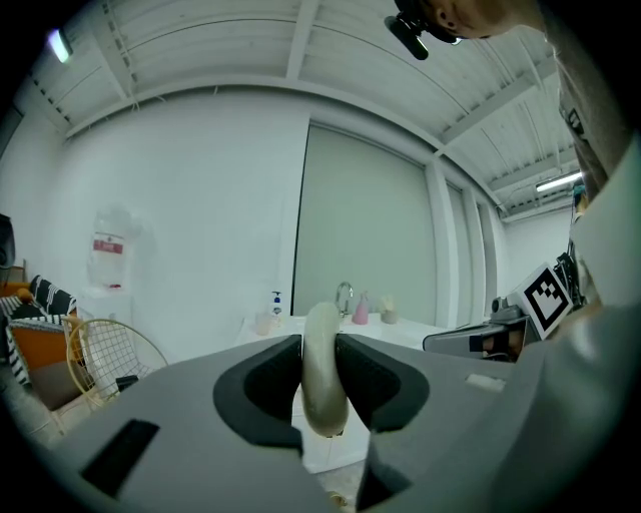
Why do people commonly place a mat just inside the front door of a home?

A mat allows people to wipe dirt and moisture from their shoes before walking through the home.

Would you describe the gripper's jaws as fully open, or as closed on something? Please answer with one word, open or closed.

Closed

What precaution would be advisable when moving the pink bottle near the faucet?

Keep it upright.

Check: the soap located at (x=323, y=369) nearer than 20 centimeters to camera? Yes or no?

yes

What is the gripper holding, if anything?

A smooth, whitish, rounded object.

